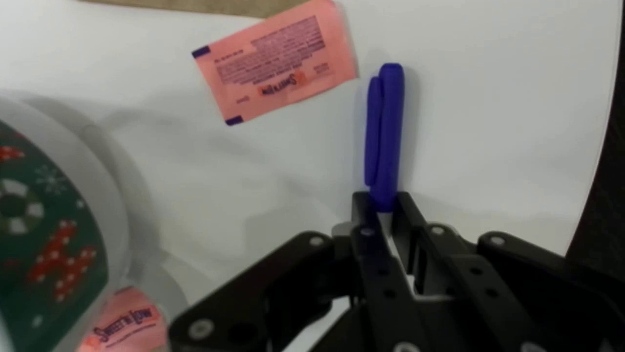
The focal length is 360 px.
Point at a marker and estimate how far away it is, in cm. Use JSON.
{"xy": [389, 132], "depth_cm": 14.6}
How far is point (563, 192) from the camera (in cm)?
17.2
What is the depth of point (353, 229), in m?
0.131
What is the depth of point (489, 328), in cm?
7.6
